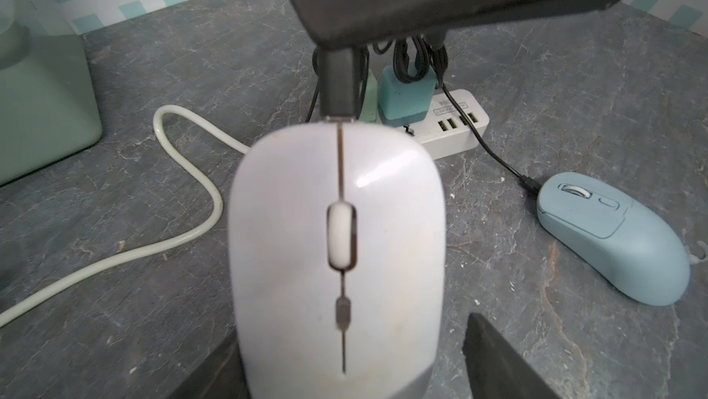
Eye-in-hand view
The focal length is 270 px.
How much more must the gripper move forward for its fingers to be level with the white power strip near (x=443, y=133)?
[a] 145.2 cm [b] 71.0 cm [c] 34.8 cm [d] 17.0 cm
[d] 17.0 cm
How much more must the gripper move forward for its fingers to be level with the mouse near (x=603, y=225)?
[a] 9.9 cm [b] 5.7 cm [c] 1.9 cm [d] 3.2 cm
[a] 9.9 cm
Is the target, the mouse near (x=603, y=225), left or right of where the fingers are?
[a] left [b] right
[b] right
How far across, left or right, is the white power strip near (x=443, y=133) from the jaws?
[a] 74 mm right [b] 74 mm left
[a] 74 mm right
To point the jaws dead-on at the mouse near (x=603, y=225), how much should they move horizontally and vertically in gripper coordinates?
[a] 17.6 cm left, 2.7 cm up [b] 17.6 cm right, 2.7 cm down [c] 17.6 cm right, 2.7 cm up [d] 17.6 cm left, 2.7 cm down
[b] 17.6 cm right, 2.7 cm down
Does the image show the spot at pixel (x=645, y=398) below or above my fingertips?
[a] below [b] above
[a] below
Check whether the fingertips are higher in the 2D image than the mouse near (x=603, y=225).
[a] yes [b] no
[b] no
